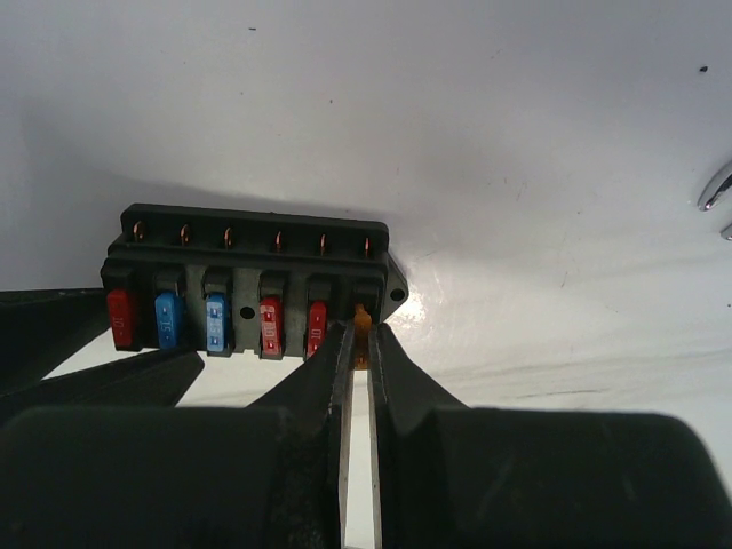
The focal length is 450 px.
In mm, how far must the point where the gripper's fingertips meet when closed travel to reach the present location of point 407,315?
45

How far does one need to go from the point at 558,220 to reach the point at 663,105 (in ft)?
0.165

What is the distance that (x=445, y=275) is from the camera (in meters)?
0.180

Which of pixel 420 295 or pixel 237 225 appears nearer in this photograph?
pixel 237 225

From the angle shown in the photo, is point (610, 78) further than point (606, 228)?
No

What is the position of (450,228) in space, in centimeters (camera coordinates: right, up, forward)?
(3.1, 1.9, 17.1)

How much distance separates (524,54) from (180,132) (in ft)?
0.381

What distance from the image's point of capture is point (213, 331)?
0.145 metres

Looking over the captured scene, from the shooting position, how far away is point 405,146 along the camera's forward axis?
0.156 metres

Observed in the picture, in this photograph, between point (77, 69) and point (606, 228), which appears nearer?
point (77, 69)

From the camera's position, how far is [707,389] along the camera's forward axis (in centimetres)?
21.5

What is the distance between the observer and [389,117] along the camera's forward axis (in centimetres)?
15.1

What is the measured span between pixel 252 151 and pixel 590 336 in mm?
161

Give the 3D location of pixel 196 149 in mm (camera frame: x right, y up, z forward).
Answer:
(-59, 44, 153)

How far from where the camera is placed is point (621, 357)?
0.204m

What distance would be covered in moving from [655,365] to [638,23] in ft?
0.481

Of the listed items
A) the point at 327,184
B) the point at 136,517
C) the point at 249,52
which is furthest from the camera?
the point at 327,184

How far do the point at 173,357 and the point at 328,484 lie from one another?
104 mm

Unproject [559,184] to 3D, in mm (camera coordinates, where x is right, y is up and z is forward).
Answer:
(70, 34, 164)

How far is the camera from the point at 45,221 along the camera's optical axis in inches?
6.42

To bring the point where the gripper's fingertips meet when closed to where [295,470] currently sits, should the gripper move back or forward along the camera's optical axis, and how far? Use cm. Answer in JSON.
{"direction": "back", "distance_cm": 10.9}

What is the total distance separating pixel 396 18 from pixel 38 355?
0.161 m

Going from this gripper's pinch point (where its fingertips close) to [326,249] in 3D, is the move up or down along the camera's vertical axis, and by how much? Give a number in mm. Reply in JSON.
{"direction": "up", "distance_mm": 28}

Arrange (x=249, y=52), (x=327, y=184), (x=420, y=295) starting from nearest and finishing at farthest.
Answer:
(x=249, y=52) → (x=327, y=184) → (x=420, y=295)

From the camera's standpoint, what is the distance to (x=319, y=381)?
0.092 metres

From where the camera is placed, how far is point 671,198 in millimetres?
168

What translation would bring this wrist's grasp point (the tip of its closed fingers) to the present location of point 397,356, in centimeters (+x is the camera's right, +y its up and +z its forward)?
(1.2, -0.1, -4.0)
